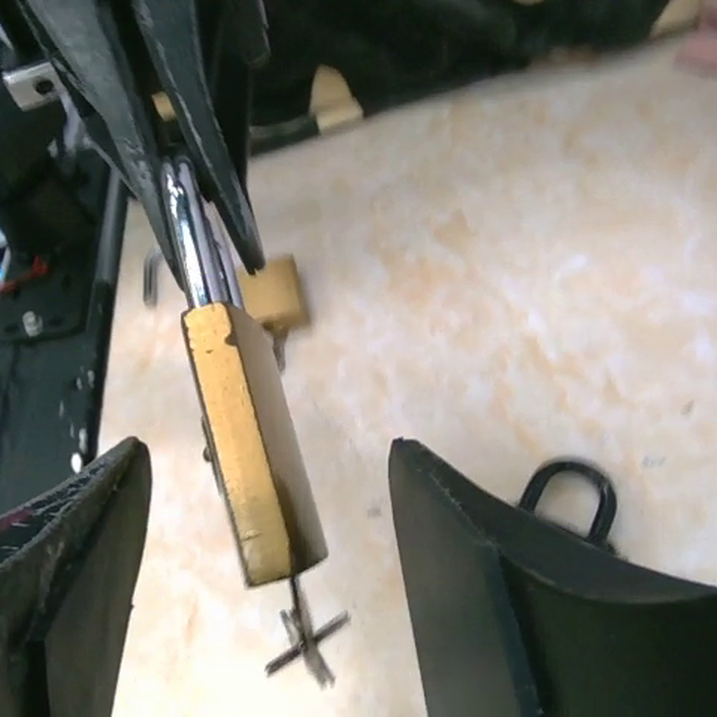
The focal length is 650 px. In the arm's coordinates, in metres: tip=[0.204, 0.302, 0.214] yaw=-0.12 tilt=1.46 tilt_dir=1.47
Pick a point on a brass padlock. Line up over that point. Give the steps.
Brass padlock: at (254, 448)
Spot straight below the gripper: (274, 452)
Error right in the picture ≈ 0.003 m
Error up in the picture ≈ -0.015 m
Picture right, in the arm's axes = (cos(yaw), sin(yaw)) = (cos(-0.12), sin(-0.12)) = (0.993, -0.120)
Picture up, in the arm's axes = (-sin(yaw), cos(yaw)) = (0.120, 0.993)
Move = error right * picture right + error up * picture up = 0.003 * (0.993, -0.120) + (-0.015) * (0.120, 0.993) = (0.001, -0.015) m
Target = tip + move = (0.204, 0.302) + (0.001, -0.015) = (0.205, 0.287) m
Length of the move = sqrt(0.001^2 + (-0.015)^2) = 0.015 m
Lined up before moving (within 0.02 m)? 0.015 < 0.02, so yes
